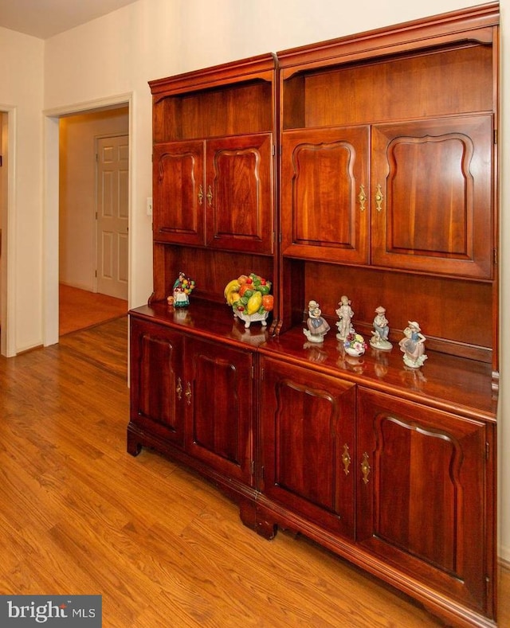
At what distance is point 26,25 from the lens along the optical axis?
3.56 m

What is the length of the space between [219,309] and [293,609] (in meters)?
1.44

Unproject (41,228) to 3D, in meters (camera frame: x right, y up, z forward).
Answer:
(-1.96, 0.78, 4.16)

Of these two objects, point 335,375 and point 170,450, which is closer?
point 335,375

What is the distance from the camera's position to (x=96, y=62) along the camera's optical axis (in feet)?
11.1

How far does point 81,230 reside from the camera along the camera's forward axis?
681 centimetres

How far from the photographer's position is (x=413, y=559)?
1.57 m

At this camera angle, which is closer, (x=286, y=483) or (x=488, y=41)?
(x=488, y=41)

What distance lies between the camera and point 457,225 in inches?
60.8

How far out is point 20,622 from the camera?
153 centimetres

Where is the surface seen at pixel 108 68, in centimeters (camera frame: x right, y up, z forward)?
(-105, 176, 327)

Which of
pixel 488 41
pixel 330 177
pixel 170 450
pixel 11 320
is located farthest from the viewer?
pixel 11 320

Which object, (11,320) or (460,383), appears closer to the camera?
(460,383)

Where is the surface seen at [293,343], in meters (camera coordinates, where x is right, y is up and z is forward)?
(0.17, -0.13, 1.94)

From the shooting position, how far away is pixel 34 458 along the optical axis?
2.50 m

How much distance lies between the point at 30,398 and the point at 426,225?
290 centimetres

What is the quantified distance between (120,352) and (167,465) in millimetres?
1962

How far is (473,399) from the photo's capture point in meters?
1.44

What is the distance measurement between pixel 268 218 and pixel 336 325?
1.90 ft

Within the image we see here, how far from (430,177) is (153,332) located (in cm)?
147

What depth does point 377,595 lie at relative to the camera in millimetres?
1666

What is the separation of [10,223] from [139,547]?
315cm

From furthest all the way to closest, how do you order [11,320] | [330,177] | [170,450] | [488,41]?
1. [11,320]
2. [170,450]
3. [330,177]
4. [488,41]
